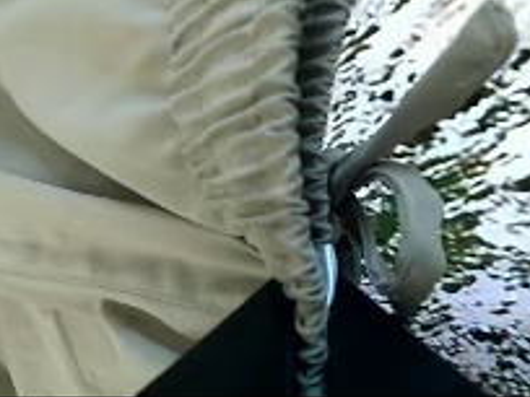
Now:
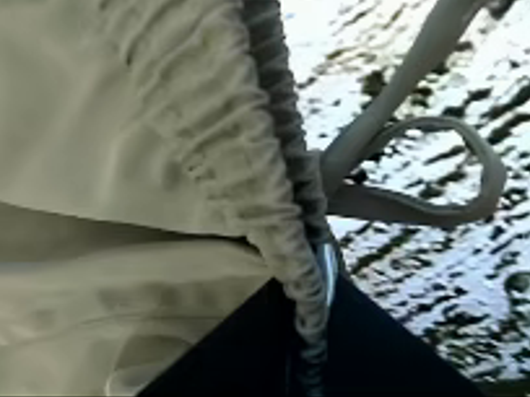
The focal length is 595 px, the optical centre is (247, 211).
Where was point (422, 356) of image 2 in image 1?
on the gripper
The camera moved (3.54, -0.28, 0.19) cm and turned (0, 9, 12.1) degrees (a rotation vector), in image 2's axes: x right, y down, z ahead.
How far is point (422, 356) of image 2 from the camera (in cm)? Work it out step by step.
Match in image 1: it moves with the camera, so can't triangulate
Estimated depth: about 11.2 cm
